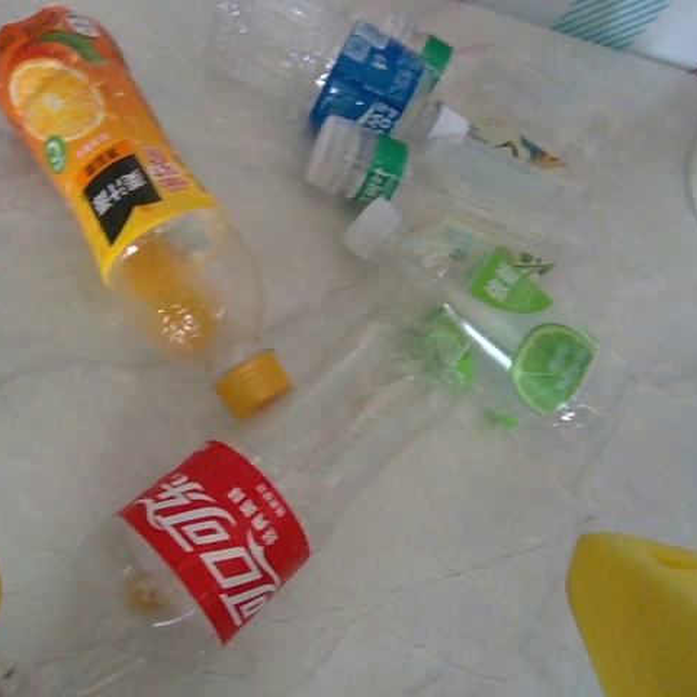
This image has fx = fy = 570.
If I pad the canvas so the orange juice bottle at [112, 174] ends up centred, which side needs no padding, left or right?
right

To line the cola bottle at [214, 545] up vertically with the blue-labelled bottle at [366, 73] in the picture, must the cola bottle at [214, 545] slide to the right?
yes

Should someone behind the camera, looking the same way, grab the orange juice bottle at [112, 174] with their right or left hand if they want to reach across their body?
right

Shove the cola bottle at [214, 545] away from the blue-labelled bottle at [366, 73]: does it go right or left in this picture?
left

